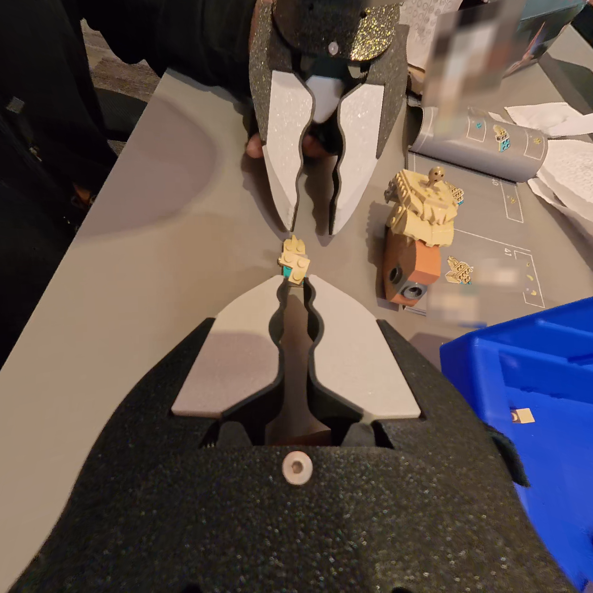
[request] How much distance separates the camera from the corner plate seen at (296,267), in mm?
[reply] 178 mm.
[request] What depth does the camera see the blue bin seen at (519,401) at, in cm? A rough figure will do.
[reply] 17 cm.
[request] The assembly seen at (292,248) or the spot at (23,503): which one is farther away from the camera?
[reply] The assembly seen at (292,248).
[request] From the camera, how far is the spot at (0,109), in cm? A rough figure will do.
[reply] 15 cm.
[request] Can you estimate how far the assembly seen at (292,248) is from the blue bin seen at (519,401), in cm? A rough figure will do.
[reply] 19 cm.
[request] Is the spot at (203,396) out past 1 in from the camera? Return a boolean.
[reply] True
